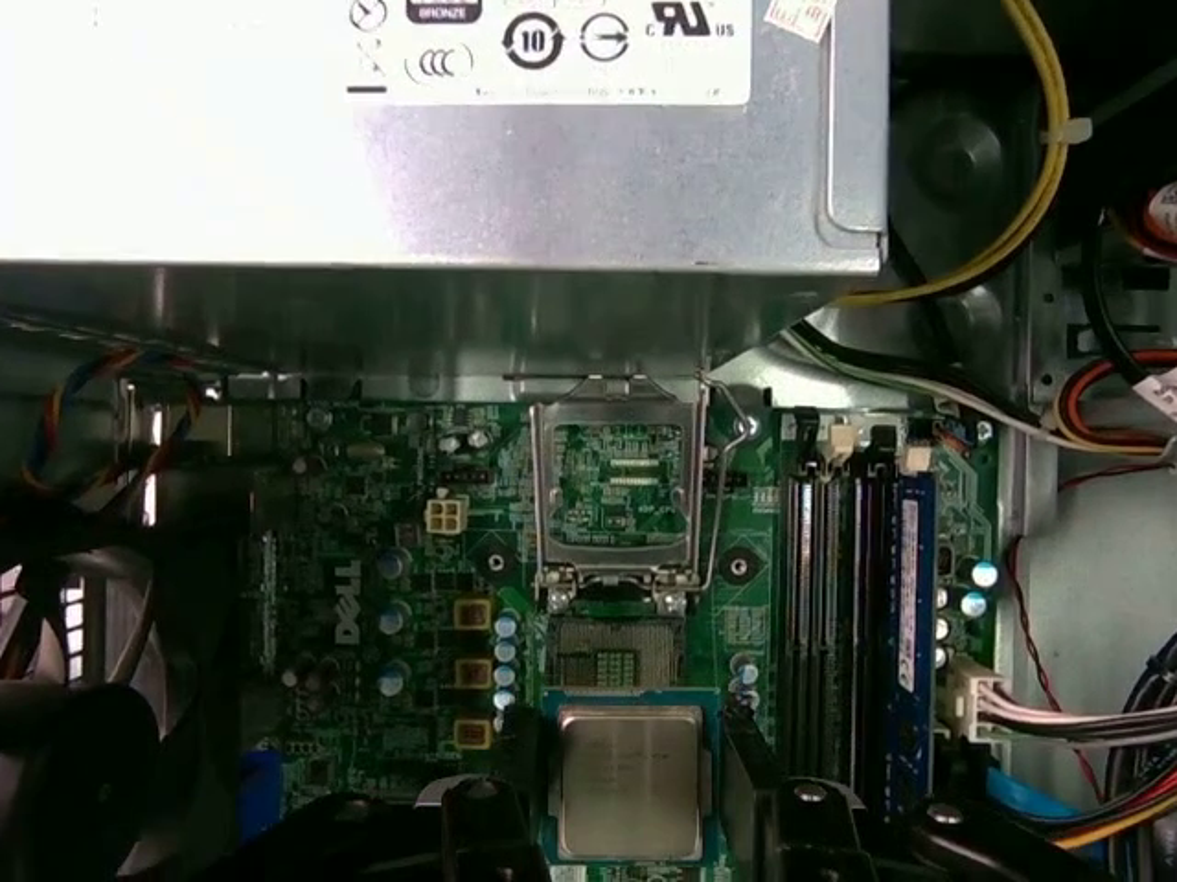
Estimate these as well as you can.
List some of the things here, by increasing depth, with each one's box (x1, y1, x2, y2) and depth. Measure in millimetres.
- yellow cable: [835, 0, 1070, 307]; 149 mm
- blue RAM stick: [881, 474, 936, 818]; 202 mm
- white power connector: [936, 656, 1008, 744]; 204 mm
- metal CPU socket bracket: [530, 377, 708, 616]; 222 mm
- green computer motherboard: [248, 401, 995, 810]; 225 mm

